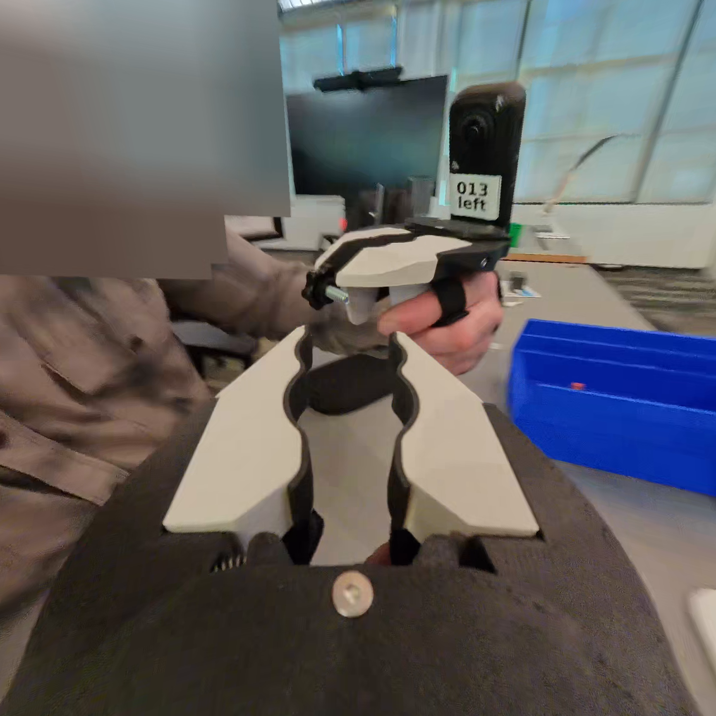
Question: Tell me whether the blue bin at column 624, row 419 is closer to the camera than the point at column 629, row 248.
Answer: Yep

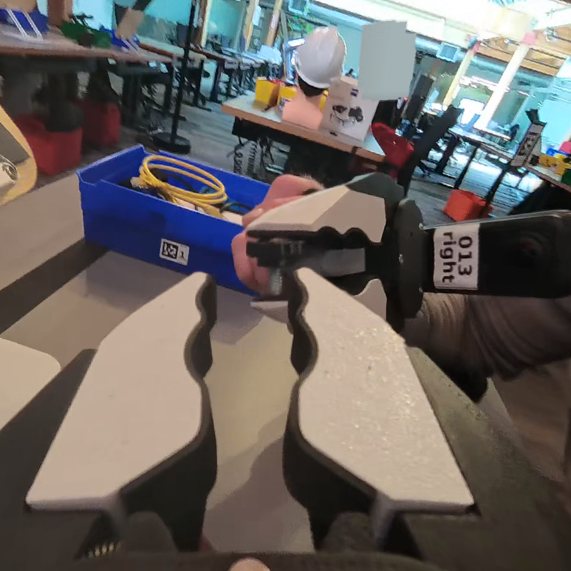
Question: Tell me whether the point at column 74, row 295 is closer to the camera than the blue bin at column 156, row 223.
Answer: Yep

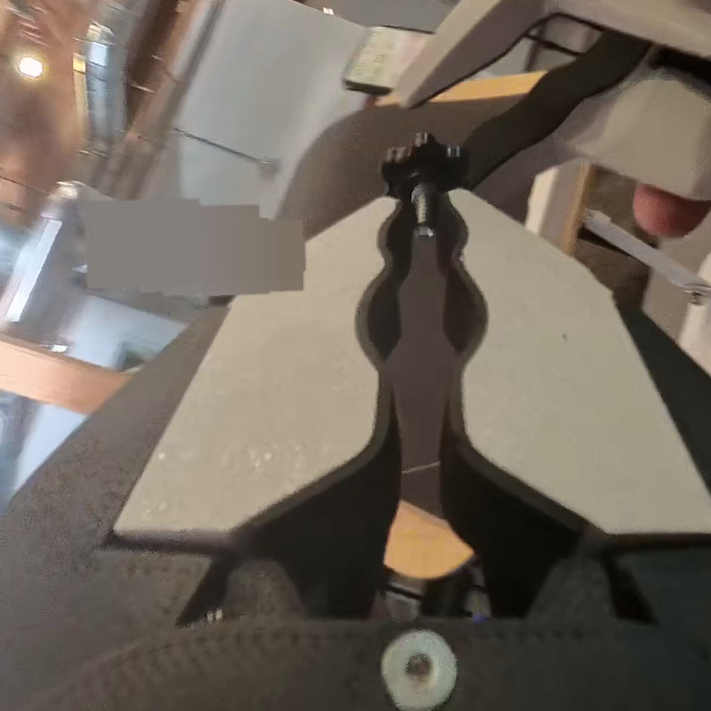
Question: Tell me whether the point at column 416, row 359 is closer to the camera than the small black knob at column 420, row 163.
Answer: Nope

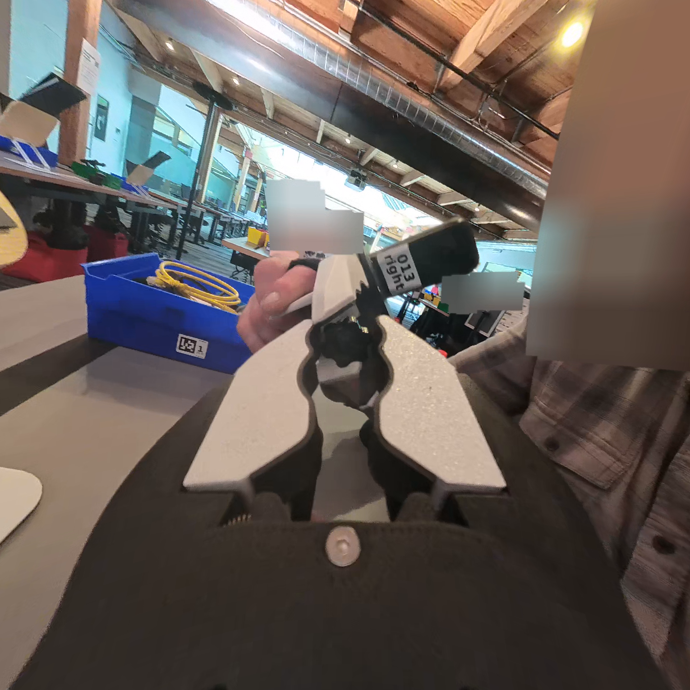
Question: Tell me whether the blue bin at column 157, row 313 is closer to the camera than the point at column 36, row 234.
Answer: Yep

